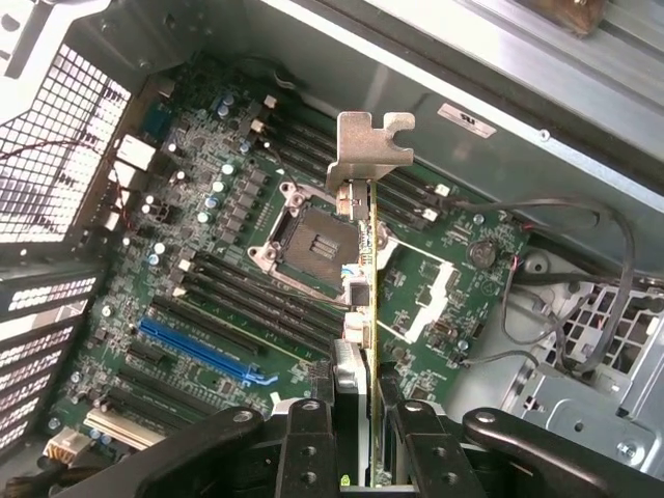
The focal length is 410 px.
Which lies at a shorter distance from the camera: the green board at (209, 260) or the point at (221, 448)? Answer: The point at (221, 448) is in front.
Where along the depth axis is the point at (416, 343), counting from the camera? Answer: Its depth is about 326 mm.
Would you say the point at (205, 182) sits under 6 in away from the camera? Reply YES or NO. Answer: NO
